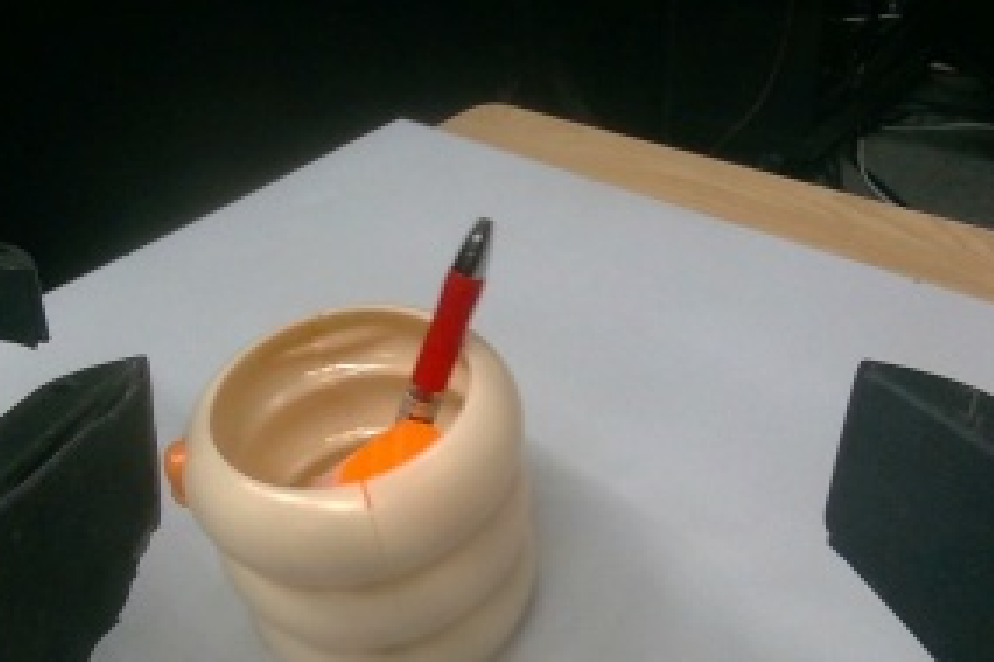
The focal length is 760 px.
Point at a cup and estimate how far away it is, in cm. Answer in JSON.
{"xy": [376, 565], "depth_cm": 19.6}
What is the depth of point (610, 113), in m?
1.603
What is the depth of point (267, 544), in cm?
19.4
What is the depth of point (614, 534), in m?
0.286
